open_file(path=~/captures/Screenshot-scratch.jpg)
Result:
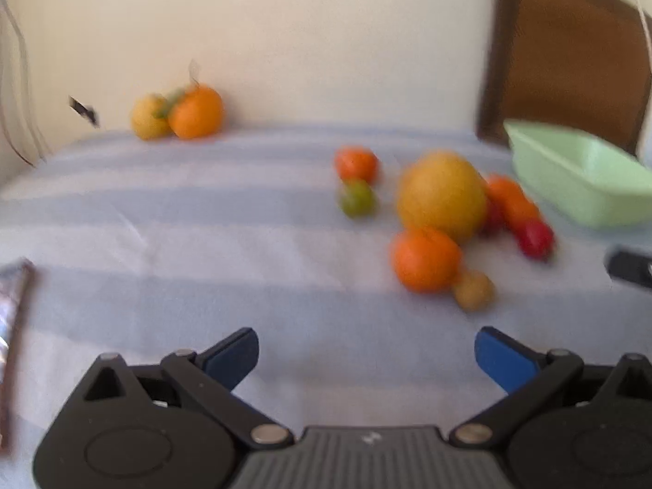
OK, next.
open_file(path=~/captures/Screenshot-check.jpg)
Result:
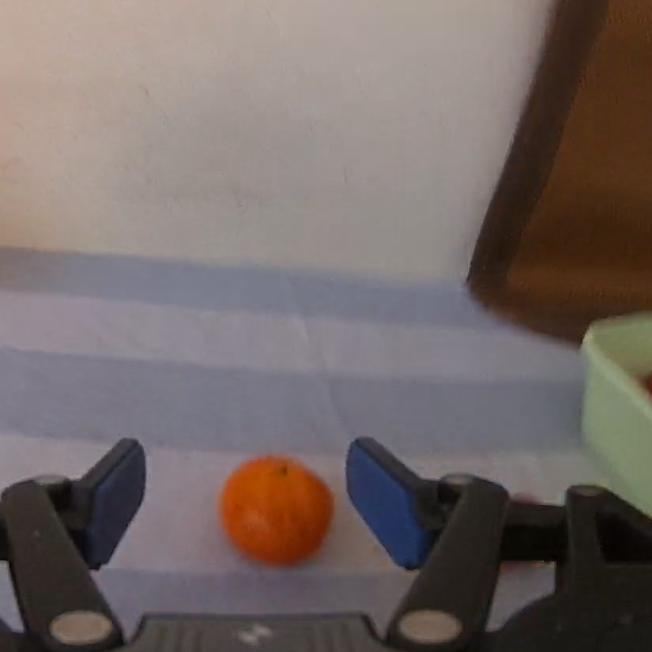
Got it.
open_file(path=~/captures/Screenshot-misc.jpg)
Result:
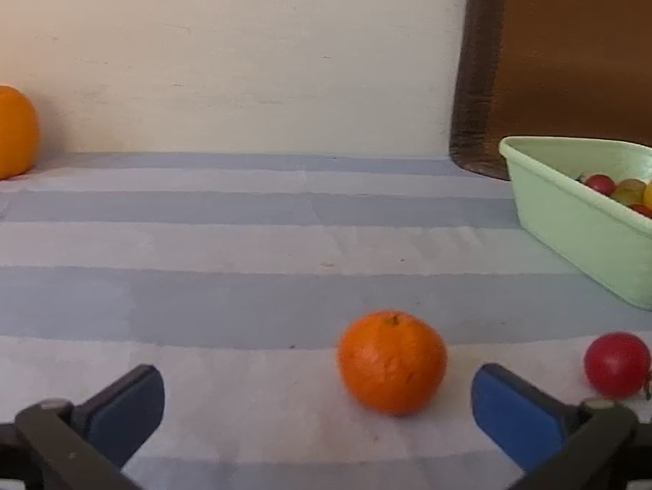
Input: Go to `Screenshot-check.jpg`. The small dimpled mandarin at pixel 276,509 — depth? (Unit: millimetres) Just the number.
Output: 181
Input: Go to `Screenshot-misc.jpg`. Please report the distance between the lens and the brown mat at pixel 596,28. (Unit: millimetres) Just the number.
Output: 472
